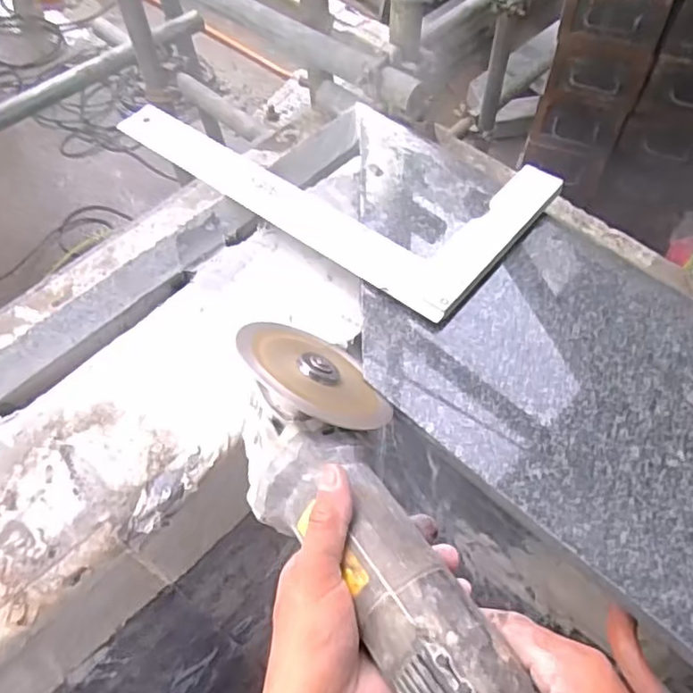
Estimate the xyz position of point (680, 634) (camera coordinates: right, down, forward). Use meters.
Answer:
(0.176, 0.152, 0.332)

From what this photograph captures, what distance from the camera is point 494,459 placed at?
1.270 ft

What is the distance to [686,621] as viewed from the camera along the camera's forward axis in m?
0.335

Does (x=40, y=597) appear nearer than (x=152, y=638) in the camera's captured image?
Yes

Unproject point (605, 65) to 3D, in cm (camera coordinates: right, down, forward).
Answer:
(60.5, -65.5, 146.6)

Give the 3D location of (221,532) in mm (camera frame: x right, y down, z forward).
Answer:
(-100, 149, 502)

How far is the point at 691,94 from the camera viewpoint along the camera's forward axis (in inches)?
56.94

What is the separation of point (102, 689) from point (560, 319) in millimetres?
474

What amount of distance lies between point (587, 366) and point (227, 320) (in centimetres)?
26.0

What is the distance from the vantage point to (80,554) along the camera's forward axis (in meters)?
0.388

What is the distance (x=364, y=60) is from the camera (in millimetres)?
1019

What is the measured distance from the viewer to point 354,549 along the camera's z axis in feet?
1.057

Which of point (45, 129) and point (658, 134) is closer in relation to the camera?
point (658, 134)

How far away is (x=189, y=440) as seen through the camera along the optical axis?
427 mm

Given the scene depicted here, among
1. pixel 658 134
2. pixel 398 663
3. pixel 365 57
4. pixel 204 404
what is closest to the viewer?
pixel 398 663

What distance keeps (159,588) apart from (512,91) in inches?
87.66

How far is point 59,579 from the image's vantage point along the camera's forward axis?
0.380 m

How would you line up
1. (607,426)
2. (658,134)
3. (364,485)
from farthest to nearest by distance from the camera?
(658,134), (607,426), (364,485)

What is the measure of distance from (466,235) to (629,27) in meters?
1.227

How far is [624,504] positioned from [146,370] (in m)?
0.331

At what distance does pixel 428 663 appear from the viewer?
28.4 centimetres

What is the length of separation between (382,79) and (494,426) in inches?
29.59

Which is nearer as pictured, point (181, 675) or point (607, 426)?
point (607, 426)
